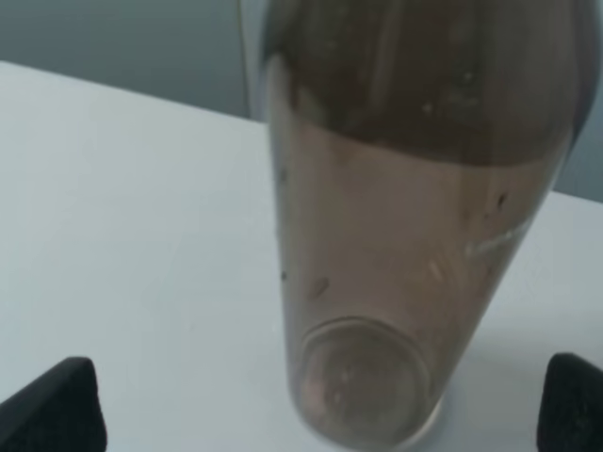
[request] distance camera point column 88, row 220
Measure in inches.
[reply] About 11.7 inches
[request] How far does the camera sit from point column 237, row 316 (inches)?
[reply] About 10.6 inches
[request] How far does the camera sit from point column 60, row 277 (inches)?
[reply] About 10.8 inches
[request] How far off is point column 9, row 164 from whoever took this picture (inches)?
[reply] About 12.5 inches
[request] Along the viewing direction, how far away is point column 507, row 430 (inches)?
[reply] About 9.4 inches
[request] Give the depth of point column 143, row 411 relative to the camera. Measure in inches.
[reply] About 9.2 inches
